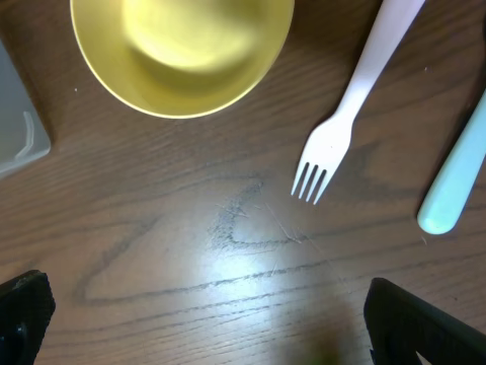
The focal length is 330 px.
**Question:** If the wrist camera were remounted upside down, on which side of the gripper would the pale blue handle show up in its photos, left or right?
**Answer:** Left.

**Question:** If an object at the centre and the pale blue handle were listed from right to left, would the pale blue handle be listed after or before the centre object?
**Answer:** Before.

